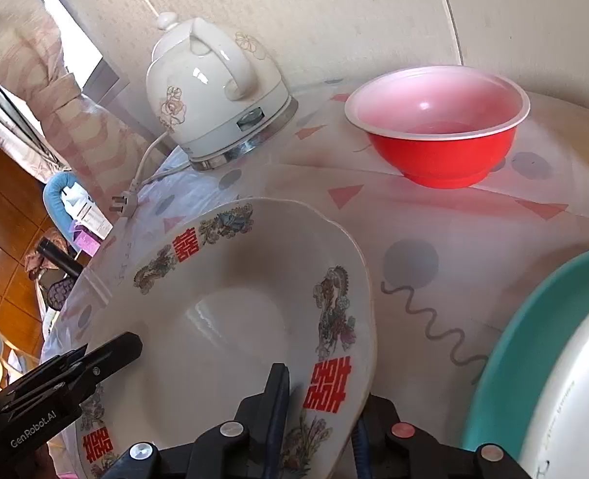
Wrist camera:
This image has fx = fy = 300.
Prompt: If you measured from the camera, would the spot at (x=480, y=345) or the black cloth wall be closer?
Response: I don't see any black cloth wall in this image.

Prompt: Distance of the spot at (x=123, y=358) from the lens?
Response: The spot at (x=123, y=358) is at a depth of 152 mm.

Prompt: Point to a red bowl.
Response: (x=439, y=123)

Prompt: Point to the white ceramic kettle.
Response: (x=211, y=94)

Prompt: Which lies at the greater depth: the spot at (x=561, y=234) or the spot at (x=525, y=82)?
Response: Given the spot at (x=561, y=234) and the spot at (x=525, y=82), the farther one from the lens is the spot at (x=525, y=82).

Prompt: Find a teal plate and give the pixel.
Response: (x=550, y=293)

